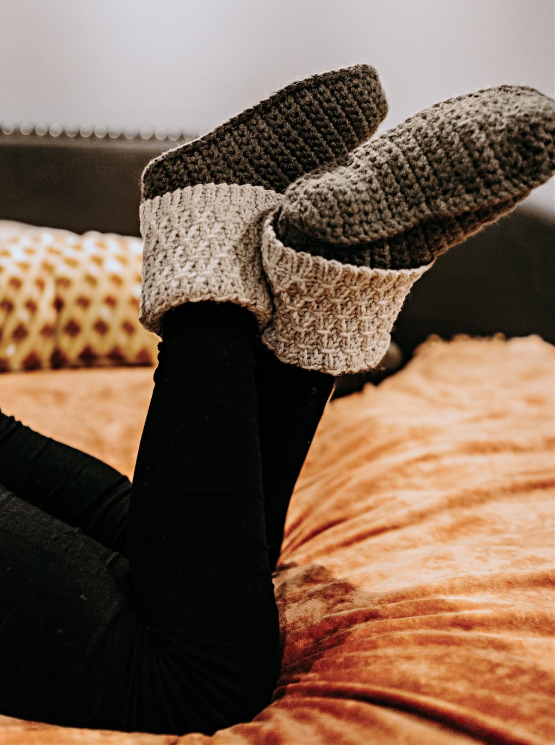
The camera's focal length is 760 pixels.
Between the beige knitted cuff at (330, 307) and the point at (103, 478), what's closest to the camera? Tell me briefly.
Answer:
The beige knitted cuff at (330, 307), I think.
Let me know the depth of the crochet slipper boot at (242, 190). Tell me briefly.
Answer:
Somewhere near 63.8cm.
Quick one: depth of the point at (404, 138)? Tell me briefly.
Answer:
It's about 58.8cm away.
